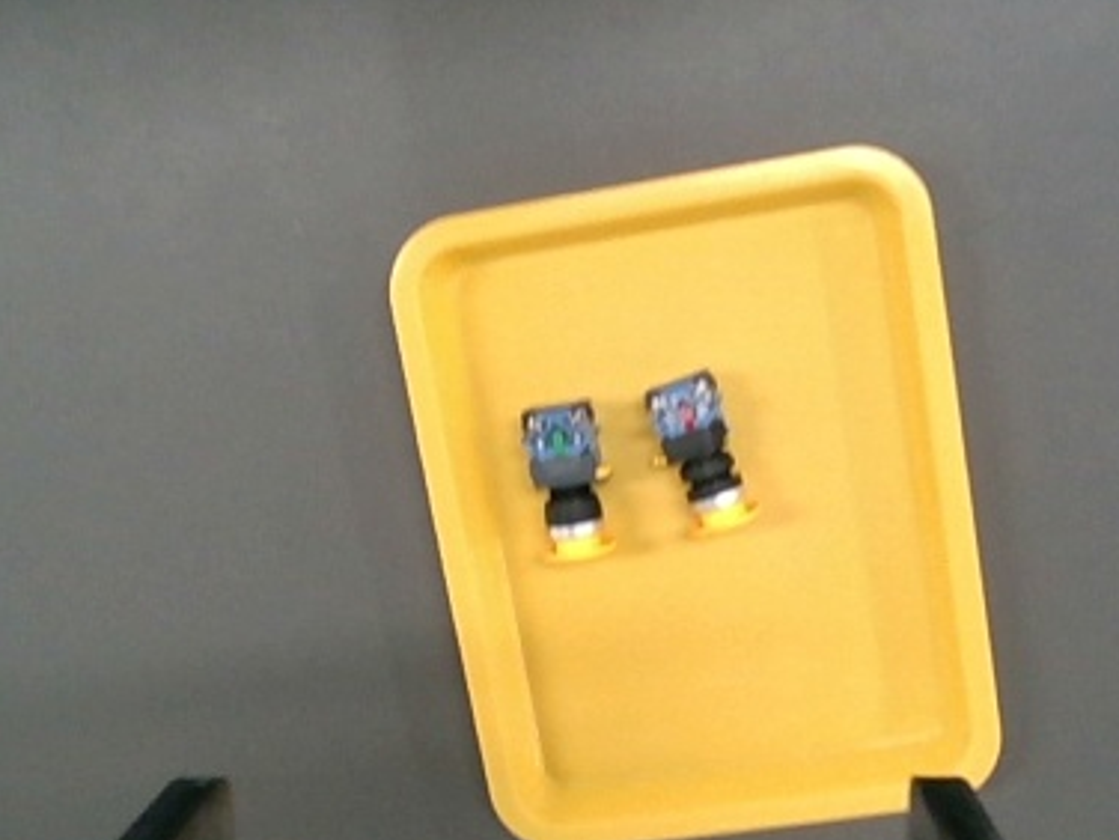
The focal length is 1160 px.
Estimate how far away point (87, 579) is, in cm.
63.9
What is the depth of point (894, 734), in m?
0.607
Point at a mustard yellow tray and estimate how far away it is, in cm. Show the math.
Location: (671, 689)
Edge pixels: (649, 184), (759, 827)
Size in the image = √((759 − 649)² + (827 − 184)²) = 652 px
Real size ≈ 33.4 cm
Depth = focal length × real size / size in the image = 1160 × 33.4 / 652 = 59.4 cm
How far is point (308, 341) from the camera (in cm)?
60.7
